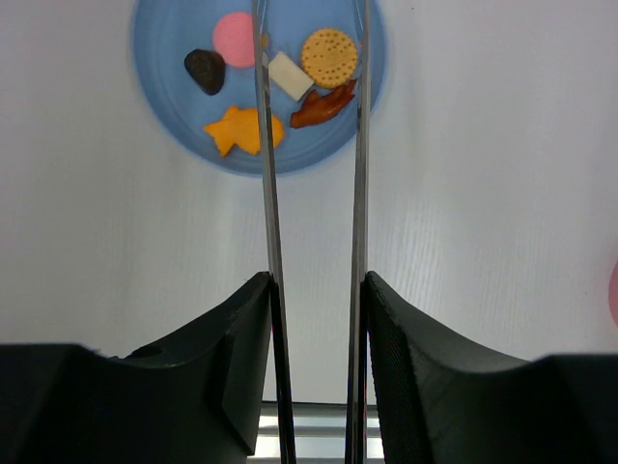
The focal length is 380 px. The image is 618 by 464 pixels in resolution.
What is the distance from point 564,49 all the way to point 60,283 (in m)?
0.491

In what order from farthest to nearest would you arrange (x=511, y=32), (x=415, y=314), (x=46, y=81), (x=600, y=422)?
1. (x=511, y=32)
2. (x=46, y=81)
3. (x=415, y=314)
4. (x=600, y=422)

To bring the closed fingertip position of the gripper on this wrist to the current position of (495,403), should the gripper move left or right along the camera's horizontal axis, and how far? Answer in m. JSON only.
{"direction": "right", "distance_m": 0.021}

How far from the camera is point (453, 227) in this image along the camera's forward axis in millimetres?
343

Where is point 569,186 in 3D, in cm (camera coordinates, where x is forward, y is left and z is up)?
(35.2, -24.1, 4.4)

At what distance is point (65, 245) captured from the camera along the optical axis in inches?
12.22

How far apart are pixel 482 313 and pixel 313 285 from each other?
6.37 inches

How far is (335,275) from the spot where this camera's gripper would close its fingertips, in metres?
0.188

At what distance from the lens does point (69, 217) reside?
12.17 inches

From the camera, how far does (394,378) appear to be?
0.091 metres

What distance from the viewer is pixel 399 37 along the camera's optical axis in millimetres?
328

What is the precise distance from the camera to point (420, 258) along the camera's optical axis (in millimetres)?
342

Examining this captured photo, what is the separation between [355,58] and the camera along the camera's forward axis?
31.2 cm

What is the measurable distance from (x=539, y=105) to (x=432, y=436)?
370 millimetres

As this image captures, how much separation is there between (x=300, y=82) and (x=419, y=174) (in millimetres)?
130

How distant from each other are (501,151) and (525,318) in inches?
6.28

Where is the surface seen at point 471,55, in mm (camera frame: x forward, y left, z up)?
(335, -141, 159)

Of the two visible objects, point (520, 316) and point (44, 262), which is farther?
point (520, 316)

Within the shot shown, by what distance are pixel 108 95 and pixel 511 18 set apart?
35.7cm

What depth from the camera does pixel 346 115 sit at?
1.036 feet

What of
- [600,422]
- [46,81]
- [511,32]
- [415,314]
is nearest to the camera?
[600,422]

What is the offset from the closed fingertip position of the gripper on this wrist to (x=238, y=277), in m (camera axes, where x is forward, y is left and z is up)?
(0.178, 0.066, -0.020)

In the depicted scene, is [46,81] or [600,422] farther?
[46,81]

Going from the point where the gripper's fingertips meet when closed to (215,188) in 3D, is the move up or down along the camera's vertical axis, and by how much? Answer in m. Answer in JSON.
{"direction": "up", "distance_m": 0.056}

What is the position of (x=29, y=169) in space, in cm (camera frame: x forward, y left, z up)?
(30.3, 23.2, 5.1)

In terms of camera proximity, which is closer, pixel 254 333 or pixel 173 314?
pixel 254 333

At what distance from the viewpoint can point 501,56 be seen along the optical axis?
1.108ft
